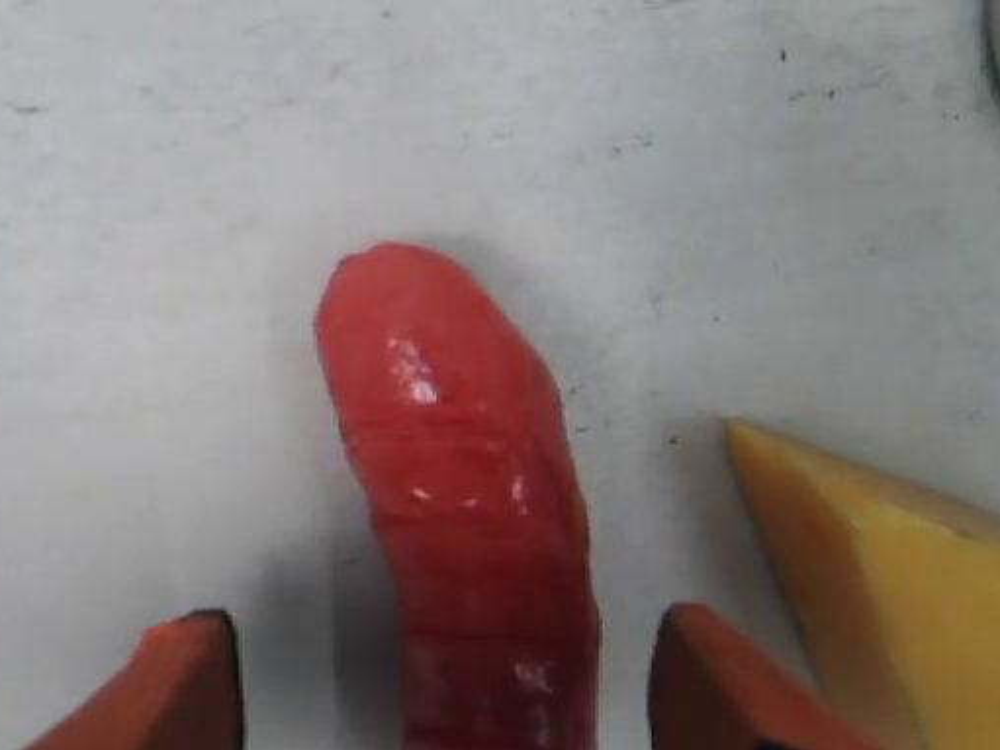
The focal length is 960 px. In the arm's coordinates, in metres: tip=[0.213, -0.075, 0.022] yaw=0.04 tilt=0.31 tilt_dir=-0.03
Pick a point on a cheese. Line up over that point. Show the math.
Cheese: at (930, 602)
Where the gripper would land: (451, 682)
Offset right in the image ≈ 0.063 m
Offset up in the image ≈ 0.005 m
Image right, in the arm's axes = (cos(yaw), sin(yaw)) = (cos(0.04), sin(0.04)) = (0.999, 0.040)
Image up, in the arm's axes = (-sin(yaw), cos(yaw)) = (-0.040, 0.999)
Move = offset right × image right + offset up × image up = 0.063 × (0.999, 0.040) + 0.005 × (-0.040, 0.999) = (0.063, 0.008) m
Target = tip + move = (0.213, -0.075) + (0.063, 0.008) = (0.276, -0.067) m
Length of the move = √(0.063² + 0.008²) = 0.064 m
Lined up to begin with (within 0.02 m)? 0.064 ≥ 0.02, so no
